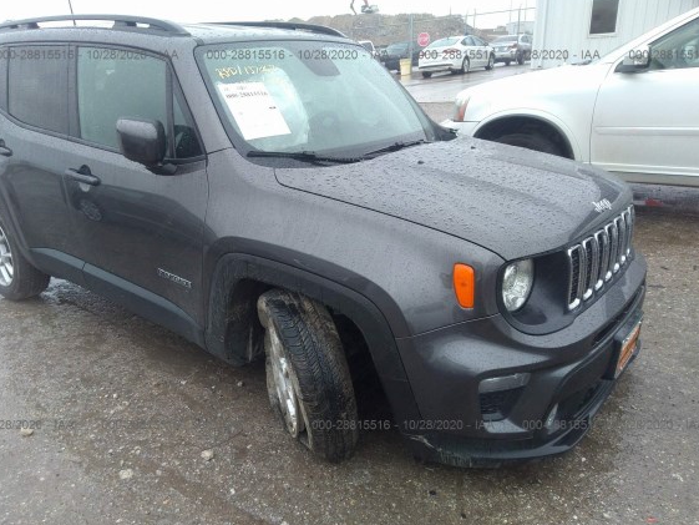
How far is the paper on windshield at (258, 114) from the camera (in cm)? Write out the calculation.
Edges: (217, 85), (290, 133)
Real size: about 41.7 cm
Apparent size = sqrt((290 - 217)^2 + (133 - 85)^2) = 87 px
Focal length: about 600 px
Distance from the camera = focal length * real size / apparent size = 600 * 41.7 / 87 = 287.6 cm
